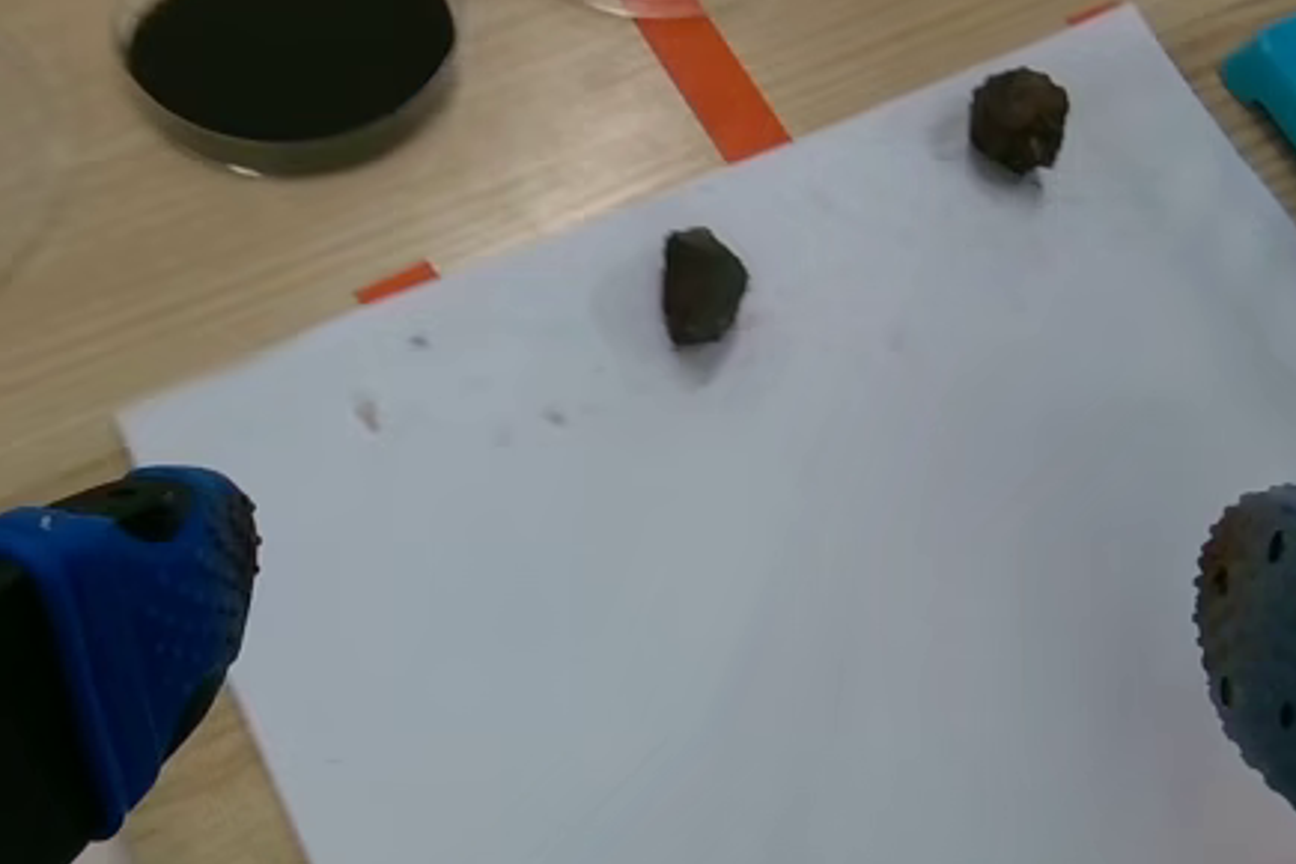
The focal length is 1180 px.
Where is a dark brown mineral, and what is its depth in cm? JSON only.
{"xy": [1017, 114], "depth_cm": 29.7}
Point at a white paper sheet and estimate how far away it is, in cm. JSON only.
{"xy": [752, 761], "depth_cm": 24.8}
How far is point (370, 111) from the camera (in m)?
0.291
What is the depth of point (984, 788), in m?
0.251
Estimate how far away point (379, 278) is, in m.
0.280
